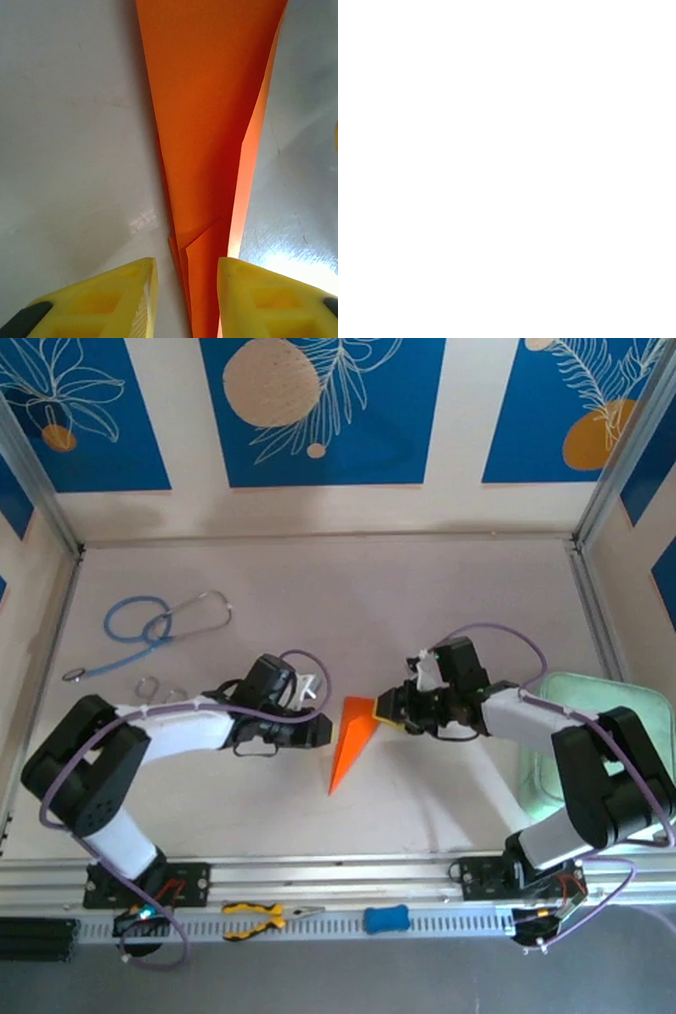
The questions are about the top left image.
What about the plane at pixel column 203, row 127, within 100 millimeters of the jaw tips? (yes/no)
Yes
